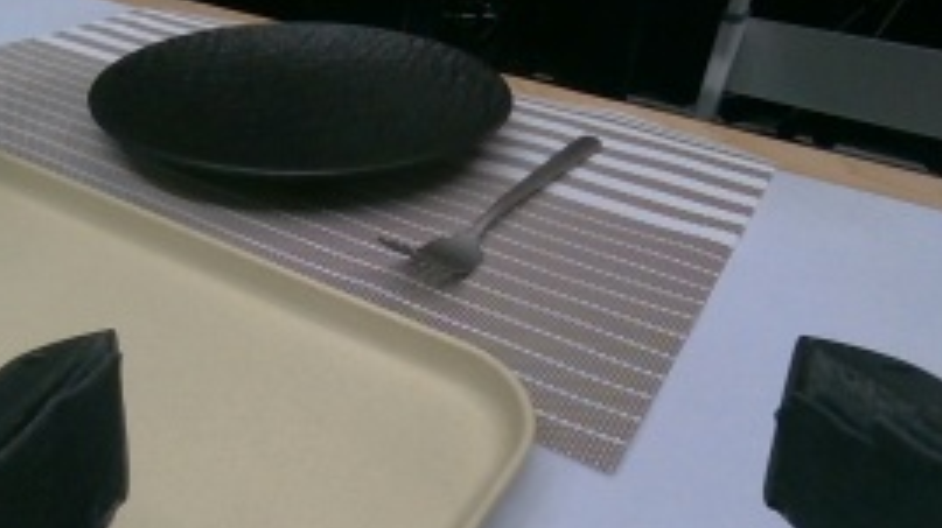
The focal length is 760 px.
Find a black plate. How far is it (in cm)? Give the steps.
Position in the image: (264, 99)
Opposite edges: (89, 103), (509, 103)
Span in pixels = 509 - 89 = 420 px
Real span: about 20.2 cm
Depth = focal length * real span / span in pixels = 760 * 20.2 / 420 = 36.6 cm
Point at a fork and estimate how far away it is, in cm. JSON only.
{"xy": [446, 260], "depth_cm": 29.7}
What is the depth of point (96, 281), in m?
0.274
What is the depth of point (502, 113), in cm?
36.0
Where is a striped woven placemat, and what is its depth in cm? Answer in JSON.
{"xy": [579, 305], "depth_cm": 27.8}
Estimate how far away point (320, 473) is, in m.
0.207
